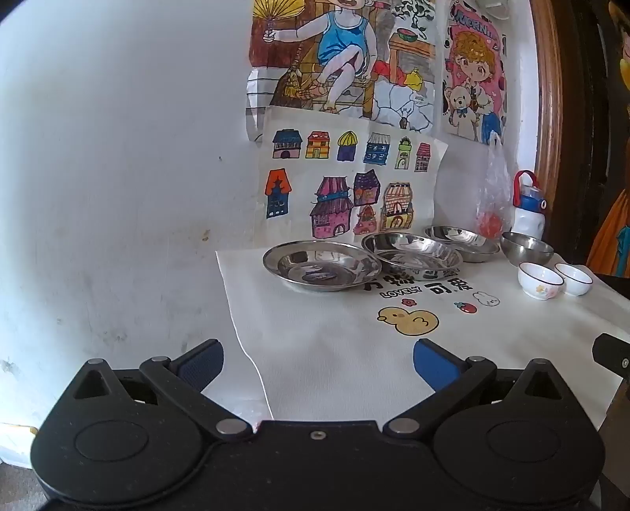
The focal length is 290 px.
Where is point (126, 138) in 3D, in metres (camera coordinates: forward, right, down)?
(0.328, -0.278, -0.192)

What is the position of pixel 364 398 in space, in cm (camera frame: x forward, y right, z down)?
(20.7, 3.5, 9.8)

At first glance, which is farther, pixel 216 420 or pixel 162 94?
pixel 162 94

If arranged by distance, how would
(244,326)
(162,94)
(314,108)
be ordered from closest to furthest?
(244,326)
(162,94)
(314,108)

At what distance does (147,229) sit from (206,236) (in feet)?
0.320

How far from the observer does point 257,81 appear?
365 mm

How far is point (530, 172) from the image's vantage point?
0.570 metres

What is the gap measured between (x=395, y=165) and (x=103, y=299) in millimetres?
582

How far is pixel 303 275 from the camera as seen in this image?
39.9cm

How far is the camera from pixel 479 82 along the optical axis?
1.685ft

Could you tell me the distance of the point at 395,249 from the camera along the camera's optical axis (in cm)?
49.0

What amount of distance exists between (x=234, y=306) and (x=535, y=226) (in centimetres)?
67.0

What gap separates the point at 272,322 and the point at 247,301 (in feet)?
0.168

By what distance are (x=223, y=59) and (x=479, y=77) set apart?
1.869 feet

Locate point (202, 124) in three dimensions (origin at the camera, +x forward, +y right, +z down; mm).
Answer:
(368, -169, -214)

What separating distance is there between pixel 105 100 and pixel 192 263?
30.3 centimetres

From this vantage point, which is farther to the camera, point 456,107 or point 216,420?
point 456,107

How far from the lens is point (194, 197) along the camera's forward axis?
16.09 inches

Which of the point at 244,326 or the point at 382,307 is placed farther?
the point at 382,307

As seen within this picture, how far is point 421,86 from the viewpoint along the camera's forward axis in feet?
1.535

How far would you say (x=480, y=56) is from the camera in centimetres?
48.3

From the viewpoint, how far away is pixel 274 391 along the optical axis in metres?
0.208

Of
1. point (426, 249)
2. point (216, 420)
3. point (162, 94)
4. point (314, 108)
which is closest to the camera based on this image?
point (216, 420)
